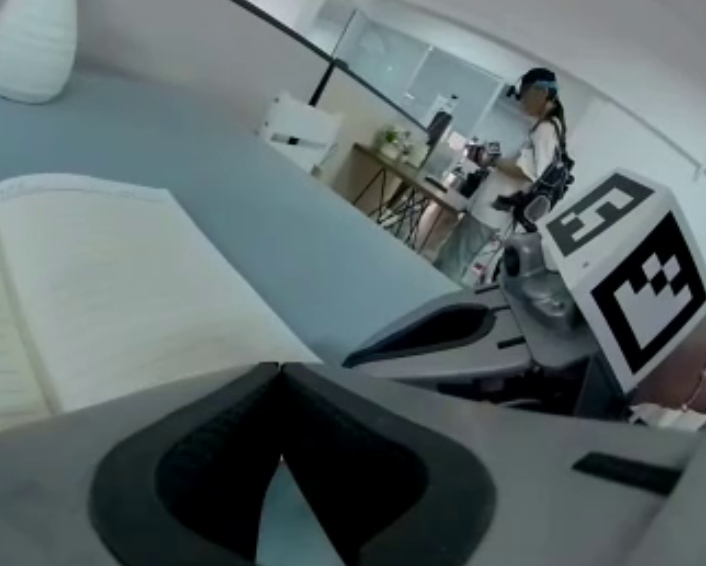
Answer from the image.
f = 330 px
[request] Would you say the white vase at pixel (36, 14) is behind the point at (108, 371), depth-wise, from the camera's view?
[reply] Yes
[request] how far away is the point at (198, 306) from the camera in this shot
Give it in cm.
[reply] 18.6 cm
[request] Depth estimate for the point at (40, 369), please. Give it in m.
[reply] 0.099 m
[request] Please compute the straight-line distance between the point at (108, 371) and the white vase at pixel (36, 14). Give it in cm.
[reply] 34.4 cm
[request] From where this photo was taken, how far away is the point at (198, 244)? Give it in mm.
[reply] 227 mm
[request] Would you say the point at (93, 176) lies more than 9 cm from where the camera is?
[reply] Yes
